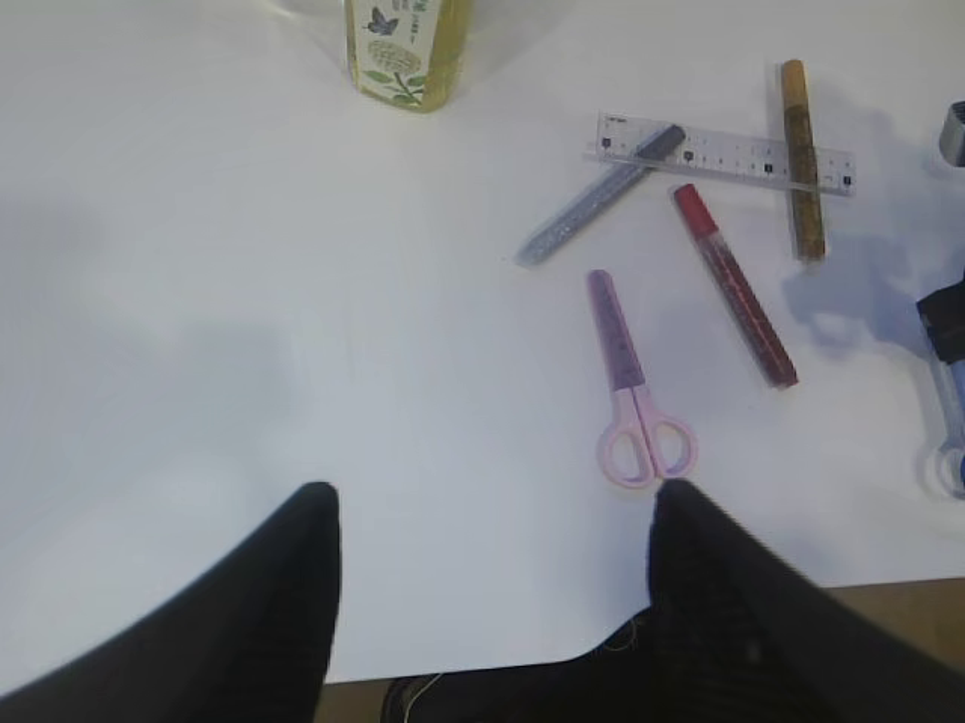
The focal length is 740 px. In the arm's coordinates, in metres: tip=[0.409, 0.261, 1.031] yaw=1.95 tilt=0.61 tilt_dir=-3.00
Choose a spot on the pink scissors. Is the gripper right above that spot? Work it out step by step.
Pink scissors: pixel (634, 407)
Going straight down, the gripper lands at: (404, 511)
Offset right in the picture ≈ 0.124 m
Offset up in the picture ≈ 0.056 m
Picture right, in the arm's axes = (cos(yaw), sin(yaw)) = (cos(1.95), sin(1.95)) = (-0.370, 0.929)
Picture up, in the arm's axes = (-sin(yaw), cos(yaw)) = (-0.929, -0.370)
Move = offset right · picture right + offset up · picture up = 0.124 · (-0.370, 0.929) + 0.056 · (-0.929, -0.370) = (-0.098, 0.094) m
New position = tip + move = (0.409, 0.261) + (-0.098, 0.094) = (0.311, 0.355) m
Length of the move = √((-0.098)² + 0.094²) = 0.136 m
Lined up (within 0.02 m)? 0.136 ≥ 0.02, so no
